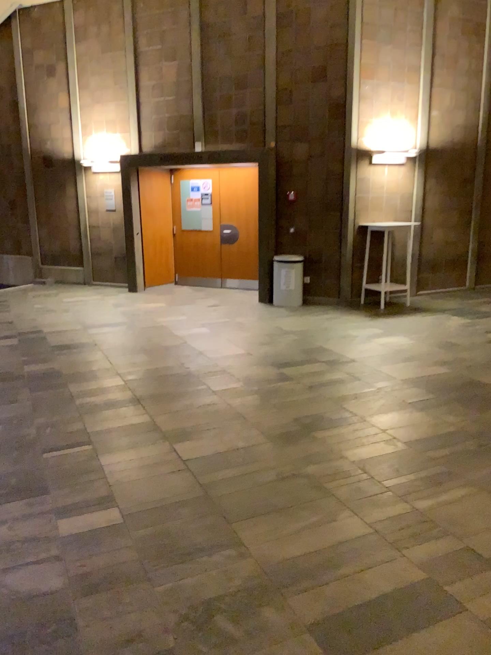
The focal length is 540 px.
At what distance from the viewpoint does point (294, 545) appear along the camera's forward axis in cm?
246

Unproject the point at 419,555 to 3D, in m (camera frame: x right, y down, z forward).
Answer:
(0.76, 1.03, 2.38)

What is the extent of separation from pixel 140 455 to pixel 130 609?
1.31m

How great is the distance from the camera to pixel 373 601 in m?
2.11

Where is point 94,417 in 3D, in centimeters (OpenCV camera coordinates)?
(-108, 70, 393)

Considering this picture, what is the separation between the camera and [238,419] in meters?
3.89

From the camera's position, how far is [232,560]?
2357mm

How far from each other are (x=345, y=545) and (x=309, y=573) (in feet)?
0.86

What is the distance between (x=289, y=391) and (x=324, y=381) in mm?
390

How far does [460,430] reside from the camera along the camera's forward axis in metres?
3.67

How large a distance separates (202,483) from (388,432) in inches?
53.7

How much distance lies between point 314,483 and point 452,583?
93 centimetres

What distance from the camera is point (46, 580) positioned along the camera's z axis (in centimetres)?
224

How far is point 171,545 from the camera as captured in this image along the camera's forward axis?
8.09 feet

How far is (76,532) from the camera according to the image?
2.57 m

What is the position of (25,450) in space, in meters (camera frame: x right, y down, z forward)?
(-1.38, 0.82, 3.42)

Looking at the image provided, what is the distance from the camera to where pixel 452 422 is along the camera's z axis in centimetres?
379
